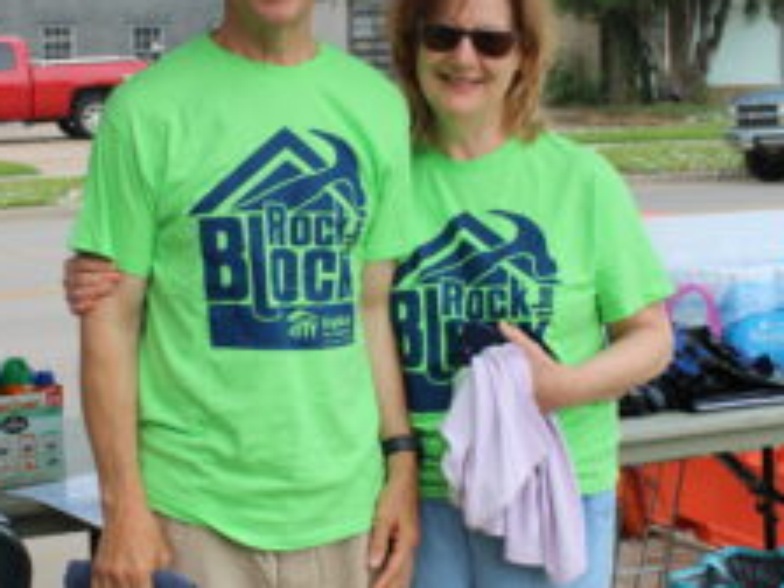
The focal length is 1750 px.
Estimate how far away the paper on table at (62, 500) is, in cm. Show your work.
Edges: (18, 491), (99, 492)
True size ≈ 15.6 cm
Size in the image = √((99 - 18)² + (492 - 491)²) = 81 px
Depth = focal length · true size / size in the image = 1750 · 15.6 / 81 = 337.0 cm
